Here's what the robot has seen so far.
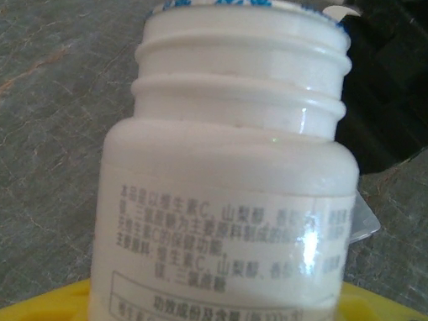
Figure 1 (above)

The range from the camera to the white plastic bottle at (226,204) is 1.9 inches.
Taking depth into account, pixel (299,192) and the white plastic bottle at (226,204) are 0.4 inches apart.
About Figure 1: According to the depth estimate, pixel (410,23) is 4.7 inches from the camera.
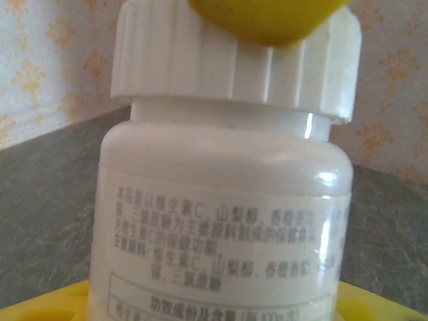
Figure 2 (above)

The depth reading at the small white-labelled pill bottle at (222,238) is 1.9 inches.
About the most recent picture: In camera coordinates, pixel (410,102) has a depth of 21.4 inches.
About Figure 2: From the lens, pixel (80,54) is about 23.0 inches away.
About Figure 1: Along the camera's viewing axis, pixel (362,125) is 5.5 inches out.
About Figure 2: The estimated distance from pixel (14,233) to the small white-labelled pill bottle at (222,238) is 14.4 inches.
